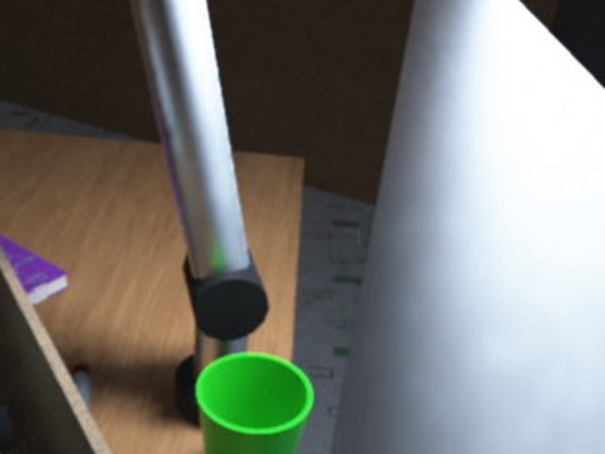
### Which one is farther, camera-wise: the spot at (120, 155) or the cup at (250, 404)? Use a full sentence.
Of the spot at (120, 155) and the cup at (250, 404), the more remote from the camera is the spot at (120, 155).

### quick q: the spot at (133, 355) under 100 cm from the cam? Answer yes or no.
Yes.

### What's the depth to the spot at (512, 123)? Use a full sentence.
The camera is separated from the spot at (512, 123) by 53.8 cm.

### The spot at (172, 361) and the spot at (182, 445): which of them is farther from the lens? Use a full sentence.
Depth comparison of the spot at (172, 361) and the spot at (182, 445): the farther is the spot at (172, 361).

